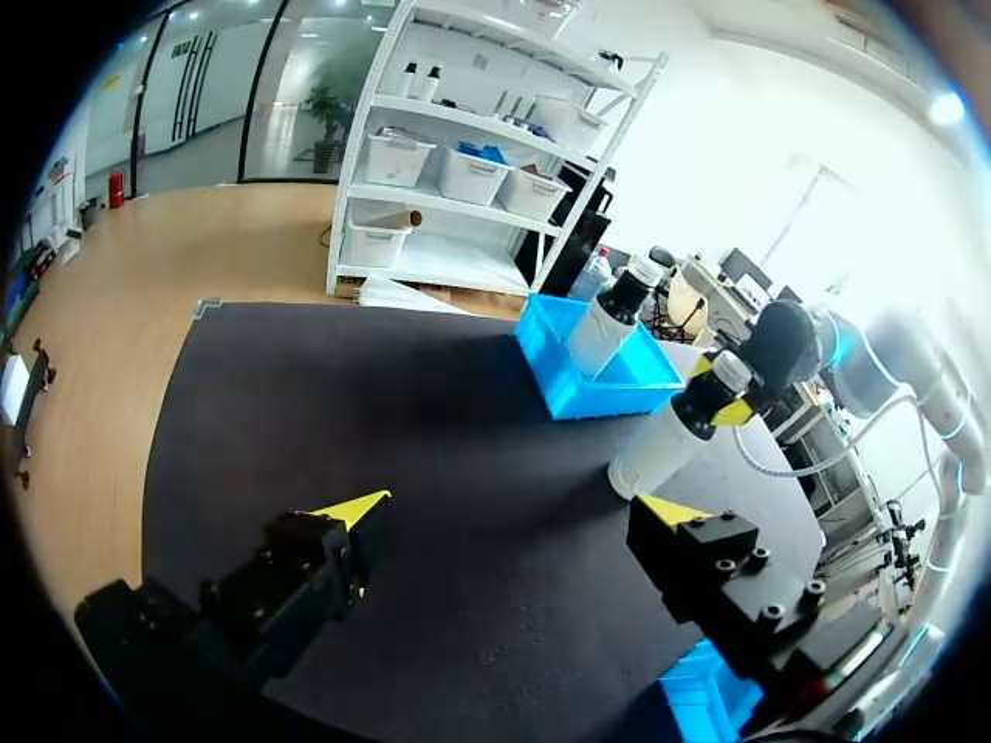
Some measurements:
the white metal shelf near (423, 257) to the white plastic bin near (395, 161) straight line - 58.2 centimetres
